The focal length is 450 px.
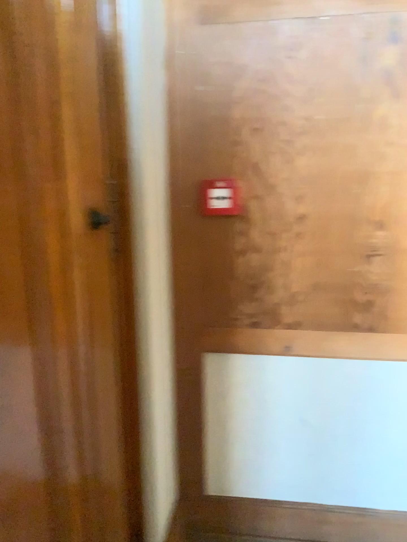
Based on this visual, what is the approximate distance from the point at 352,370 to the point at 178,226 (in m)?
0.88

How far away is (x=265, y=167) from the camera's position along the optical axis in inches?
64.2

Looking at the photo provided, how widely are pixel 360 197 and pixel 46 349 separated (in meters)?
1.17

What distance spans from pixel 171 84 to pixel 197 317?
0.88m

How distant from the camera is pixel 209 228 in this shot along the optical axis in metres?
1.71

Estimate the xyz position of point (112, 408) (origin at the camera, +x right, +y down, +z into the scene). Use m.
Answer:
(-0.28, 0.45, 1.40)

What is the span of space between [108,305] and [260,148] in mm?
769

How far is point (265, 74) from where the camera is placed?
1569 mm

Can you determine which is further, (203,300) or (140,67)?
(203,300)

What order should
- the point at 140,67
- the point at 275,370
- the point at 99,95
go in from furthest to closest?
the point at 275,370
the point at 140,67
the point at 99,95

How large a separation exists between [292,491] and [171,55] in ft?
5.87

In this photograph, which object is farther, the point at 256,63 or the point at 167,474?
the point at 167,474

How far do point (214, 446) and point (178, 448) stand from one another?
153 millimetres

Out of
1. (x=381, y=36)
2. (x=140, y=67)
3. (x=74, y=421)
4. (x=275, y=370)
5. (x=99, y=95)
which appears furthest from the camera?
(x=275, y=370)

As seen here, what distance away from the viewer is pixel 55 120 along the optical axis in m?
1.00

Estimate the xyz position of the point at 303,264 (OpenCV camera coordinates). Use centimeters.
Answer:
(37, 0, 168)

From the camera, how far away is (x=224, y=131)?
1.63 metres

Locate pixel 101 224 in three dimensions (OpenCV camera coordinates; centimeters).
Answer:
(-29, -12, 131)

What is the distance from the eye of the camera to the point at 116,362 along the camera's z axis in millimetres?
1460

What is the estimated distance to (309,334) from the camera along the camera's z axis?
1.73 m

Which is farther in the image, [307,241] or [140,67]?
[307,241]

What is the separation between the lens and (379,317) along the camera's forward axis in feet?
5.51

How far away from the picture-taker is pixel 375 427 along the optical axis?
5.87ft
